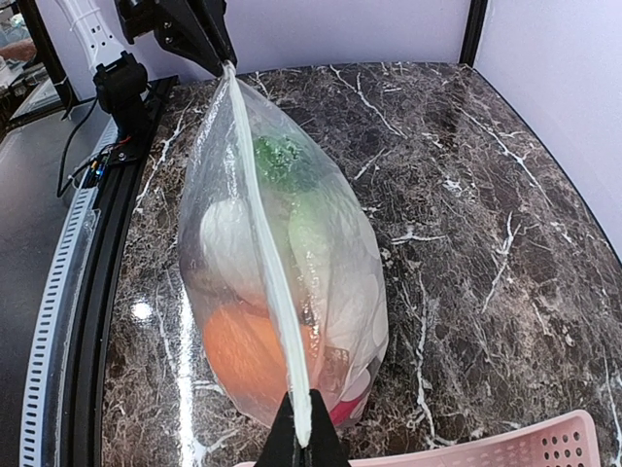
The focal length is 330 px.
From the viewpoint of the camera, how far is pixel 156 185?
46.6 centimetres

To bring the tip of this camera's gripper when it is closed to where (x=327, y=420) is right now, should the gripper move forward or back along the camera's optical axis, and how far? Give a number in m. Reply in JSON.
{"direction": "back", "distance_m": 0.020}

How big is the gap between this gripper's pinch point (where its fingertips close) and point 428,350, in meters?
0.257

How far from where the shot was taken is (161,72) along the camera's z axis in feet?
2.234

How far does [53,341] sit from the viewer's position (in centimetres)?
32.0

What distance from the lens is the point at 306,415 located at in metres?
0.075

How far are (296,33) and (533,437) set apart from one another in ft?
2.643

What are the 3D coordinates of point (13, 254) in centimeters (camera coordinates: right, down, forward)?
(-47.2, 3.3, 40.1)

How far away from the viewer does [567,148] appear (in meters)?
0.456

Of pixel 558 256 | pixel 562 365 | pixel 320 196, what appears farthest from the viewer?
pixel 558 256

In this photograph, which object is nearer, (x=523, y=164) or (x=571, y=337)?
(x=571, y=337)

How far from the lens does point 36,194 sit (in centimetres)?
48.0

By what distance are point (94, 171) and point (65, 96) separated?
347 mm

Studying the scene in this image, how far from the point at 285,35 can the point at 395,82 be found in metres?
0.264

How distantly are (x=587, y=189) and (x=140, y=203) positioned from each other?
0.724 m

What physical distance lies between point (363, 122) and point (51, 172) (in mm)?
594

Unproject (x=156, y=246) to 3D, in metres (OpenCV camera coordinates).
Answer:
(-0.186, 0.016, 0.400)

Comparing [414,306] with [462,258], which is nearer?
[414,306]

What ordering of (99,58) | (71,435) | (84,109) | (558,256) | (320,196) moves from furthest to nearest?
(84,109), (99,58), (558,256), (71,435), (320,196)

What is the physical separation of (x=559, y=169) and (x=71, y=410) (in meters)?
0.791

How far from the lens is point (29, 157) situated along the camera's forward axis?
558 millimetres

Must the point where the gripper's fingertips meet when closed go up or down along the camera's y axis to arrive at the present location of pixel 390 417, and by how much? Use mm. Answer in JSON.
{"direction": "down", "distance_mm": 119}

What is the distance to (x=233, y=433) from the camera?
0.269 m

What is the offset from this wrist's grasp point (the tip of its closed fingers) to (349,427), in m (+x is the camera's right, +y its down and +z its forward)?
(0.042, 0.122, 0.170)

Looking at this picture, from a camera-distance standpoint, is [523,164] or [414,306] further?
[523,164]

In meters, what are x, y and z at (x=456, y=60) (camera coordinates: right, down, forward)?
(0.401, -0.450, 0.722)

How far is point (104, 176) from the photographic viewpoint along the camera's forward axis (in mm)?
490
